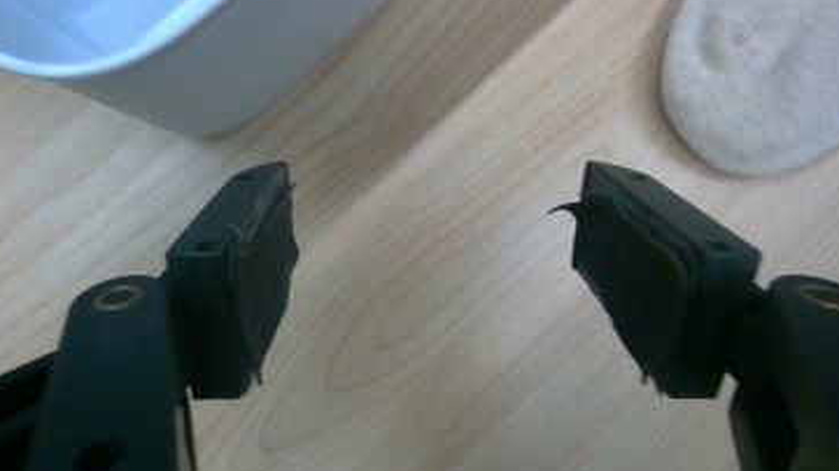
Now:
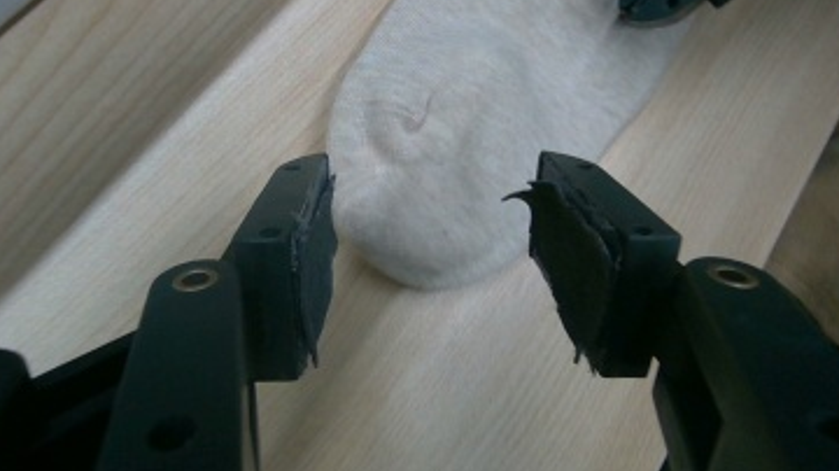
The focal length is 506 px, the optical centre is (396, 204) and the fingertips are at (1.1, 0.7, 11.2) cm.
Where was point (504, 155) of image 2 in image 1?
[823, 68]
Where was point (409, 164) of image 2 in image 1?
[729, 71]
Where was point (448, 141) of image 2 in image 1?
[767, 55]
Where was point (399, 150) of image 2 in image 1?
[726, 59]
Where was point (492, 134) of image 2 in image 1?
[814, 50]
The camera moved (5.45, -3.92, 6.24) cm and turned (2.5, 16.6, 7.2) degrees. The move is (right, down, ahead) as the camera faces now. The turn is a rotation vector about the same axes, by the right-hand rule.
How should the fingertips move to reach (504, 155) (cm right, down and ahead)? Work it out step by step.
Match in image 1: (823, 68)
Lens distortion: small
With the camera's turn undone = (823, 68) rotated by (-2.5, -16.6, -7.2) degrees = (599, 76)
Disparity in x = 599 - 504 = 95 px
Pixels from centre = 599 - 396 = 203 px
Depth = (focal length · move right - pixels from centre · move ahead) / disparity = (506 · 5.45 - 203 · 6.24) / 95 = (2757.7 - 1266.72) / 95 = 1490.98 / 95 = 15.7 cm
Right of the camera = (x - centre x) · depth / focal length = (504 - 396) · 15.7 / 506 = 3.4 cm
Down from the camera = (y - centre y) · depth / focal length = (155 - 204) · 15.7 / 506 = -1.5 cm
Offset = (right, down, depth) - fingertips = (3.4, -1.5, 15.7) - (1.1, 0.7, 11.2) = (2.3, -2.2, 4.5) cm
Would closing now pinch that exact spot? no
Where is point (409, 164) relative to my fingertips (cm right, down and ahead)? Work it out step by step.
Match in image 1: (729, 71)
Lens distortion: small
With the camera's turn undone = (729, 71) rotated by (-2.5, -16.6, -7.2) degrees = (532, 83)
Disparity in x = 532 - 409 = 123 px
Pixels from centre = 532 - 396 = 136 px
Depth = (focal length · move right - pixels from centre · move ahead) / disparity = (506 · 5.45 - 136 · 6.24) / 123 = (2757.7 - 848.64) / 123 = 1909.06 / 123 = 15.5 cm
Right of the camera = (x - centre x) · depth / focal length = (409 - 396) · 15.5 / 506 = 0.4 cm
Down from the camera = (y - centre y) · depth / focal length = (164 - 204) · 15.5 / 506 = -1.2 cm
Offset = (right, down, depth) - fingertips = (0.4, -1.2, 15.5) - (1.1, 0.7, 11.2) = (-0.7, -1.9, 4.3) cm
Would closing now pinch that exact spot? no
